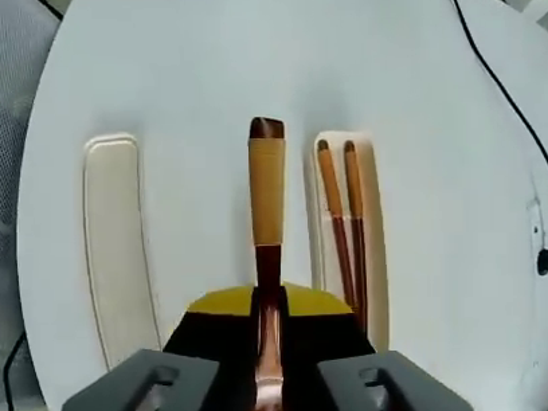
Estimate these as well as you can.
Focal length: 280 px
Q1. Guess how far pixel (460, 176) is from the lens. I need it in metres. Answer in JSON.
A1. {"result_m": 0.255}

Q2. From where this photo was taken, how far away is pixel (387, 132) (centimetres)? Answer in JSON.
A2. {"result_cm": 24.6}

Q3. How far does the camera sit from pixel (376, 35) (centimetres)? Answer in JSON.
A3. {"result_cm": 26.7}

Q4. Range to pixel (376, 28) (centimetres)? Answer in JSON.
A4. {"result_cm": 26.9}

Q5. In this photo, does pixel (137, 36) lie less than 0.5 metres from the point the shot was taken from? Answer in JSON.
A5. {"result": true}

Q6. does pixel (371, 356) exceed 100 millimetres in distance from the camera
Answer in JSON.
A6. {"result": false}

